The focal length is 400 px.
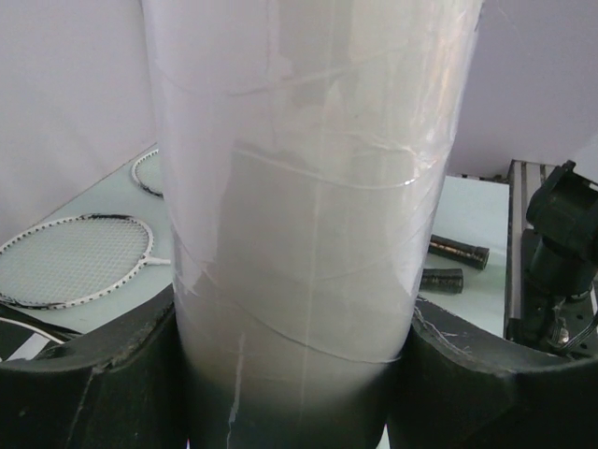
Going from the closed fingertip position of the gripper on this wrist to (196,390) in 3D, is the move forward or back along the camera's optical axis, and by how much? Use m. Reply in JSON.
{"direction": "back", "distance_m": 0.059}

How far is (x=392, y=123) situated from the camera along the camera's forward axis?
0.059 meters

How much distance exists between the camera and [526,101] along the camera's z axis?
0.656 metres

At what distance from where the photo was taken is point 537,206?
41.2cm

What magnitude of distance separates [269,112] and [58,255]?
63.6 centimetres

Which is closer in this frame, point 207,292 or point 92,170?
point 207,292

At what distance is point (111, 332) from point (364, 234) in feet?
0.191

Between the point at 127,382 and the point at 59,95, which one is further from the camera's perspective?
the point at 59,95

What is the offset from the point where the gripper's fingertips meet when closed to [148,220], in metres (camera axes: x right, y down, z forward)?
(-0.241, -0.025, 0.496)

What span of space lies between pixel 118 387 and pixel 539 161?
794mm

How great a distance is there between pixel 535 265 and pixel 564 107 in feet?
1.099

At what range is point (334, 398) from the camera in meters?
0.081

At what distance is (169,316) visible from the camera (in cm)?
9.4

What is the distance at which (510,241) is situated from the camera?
556 mm

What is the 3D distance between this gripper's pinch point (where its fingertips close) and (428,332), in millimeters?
70

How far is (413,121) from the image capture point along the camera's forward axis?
6.1cm

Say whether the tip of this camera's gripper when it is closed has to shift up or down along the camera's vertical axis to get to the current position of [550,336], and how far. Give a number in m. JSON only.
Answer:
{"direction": "down", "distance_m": 0.097}

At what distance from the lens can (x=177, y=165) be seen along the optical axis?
0.067 m

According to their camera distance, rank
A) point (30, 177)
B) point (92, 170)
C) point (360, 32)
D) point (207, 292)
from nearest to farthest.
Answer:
1. point (360, 32)
2. point (207, 292)
3. point (30, 177)
4. point (92, 170)

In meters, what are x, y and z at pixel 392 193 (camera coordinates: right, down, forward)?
(0.015, -0.005, 0.065)

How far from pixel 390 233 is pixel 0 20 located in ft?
2.456

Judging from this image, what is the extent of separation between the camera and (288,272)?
0.067 meters

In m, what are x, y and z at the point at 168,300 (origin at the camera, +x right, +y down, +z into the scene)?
(-0.034, 0.020, 0.104)

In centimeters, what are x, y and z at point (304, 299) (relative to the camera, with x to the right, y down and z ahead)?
(0.1, 1.3, 6.9)

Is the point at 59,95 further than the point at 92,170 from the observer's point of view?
No

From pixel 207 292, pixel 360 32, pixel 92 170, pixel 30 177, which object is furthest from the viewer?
pixel 92 170

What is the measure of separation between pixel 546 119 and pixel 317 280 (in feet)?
2.434
